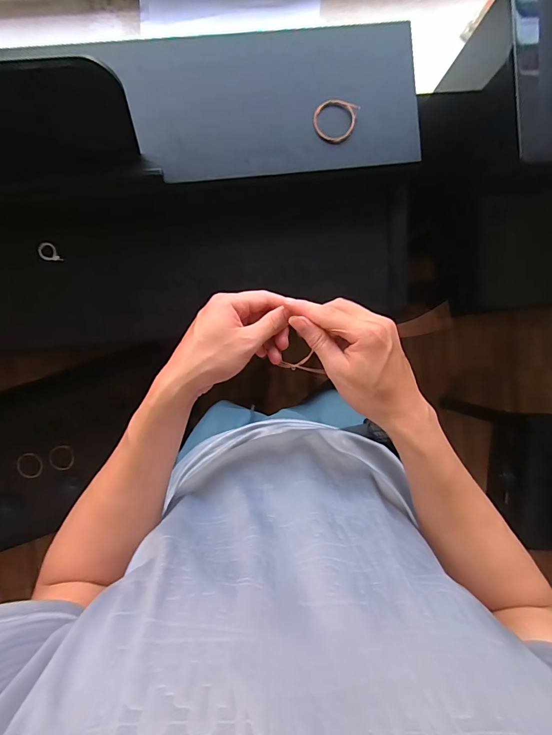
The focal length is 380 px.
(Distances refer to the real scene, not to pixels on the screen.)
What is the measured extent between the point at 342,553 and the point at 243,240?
1.686 feet

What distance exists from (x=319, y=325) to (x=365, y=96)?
0.418 meters

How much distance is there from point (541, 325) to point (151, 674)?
177.2cm

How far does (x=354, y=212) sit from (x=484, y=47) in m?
0.309

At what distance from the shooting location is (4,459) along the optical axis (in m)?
0.911

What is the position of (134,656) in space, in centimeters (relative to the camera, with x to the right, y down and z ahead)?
(-7.3, 15.0, 19.8)

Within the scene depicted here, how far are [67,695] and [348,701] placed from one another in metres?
0.138

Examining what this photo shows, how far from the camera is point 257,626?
0.214 m

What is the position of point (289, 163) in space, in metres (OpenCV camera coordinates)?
(0.020, -0.303, 0.567)

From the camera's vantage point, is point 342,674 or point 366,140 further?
point 366,140

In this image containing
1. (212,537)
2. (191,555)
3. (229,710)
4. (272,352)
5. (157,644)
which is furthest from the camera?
(272,352)

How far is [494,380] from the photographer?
5.167 ft

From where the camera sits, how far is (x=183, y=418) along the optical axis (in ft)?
1.245

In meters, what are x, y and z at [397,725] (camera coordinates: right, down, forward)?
(0.056, 0.164, 0.175)

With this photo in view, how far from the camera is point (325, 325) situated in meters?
0.341

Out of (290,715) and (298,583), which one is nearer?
(290,715)

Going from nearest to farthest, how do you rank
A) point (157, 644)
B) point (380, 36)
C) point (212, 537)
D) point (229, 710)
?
point (229, 710)
point (157, 644)
point (212, 537)
point (380, 36)

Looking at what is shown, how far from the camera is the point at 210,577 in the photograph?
251 millimetres

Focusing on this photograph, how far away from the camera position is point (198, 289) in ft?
2.184

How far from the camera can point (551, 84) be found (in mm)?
515

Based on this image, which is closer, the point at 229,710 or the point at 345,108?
the point at 229,710

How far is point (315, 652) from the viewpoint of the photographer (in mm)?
204

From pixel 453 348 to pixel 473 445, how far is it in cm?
41.3
